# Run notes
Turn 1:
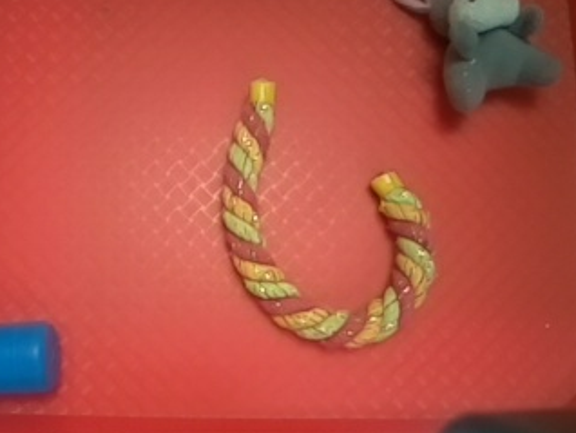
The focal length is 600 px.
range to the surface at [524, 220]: 0.31 metres.
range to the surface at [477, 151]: 0.31 metres.
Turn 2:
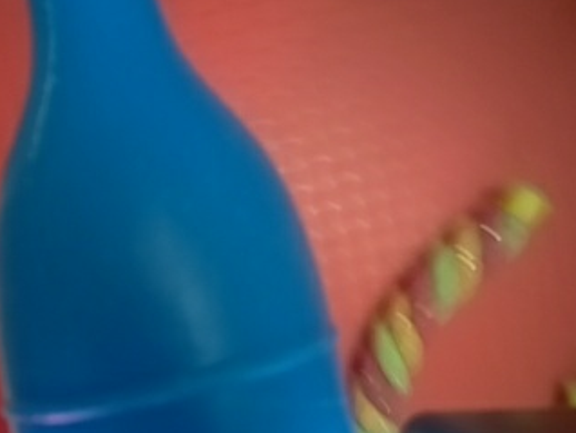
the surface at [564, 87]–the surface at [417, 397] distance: 0.12 metres.
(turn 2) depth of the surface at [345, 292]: 0.21 metres.
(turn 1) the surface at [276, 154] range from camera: 0.30 metres.
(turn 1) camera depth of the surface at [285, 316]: 0.28 metres.
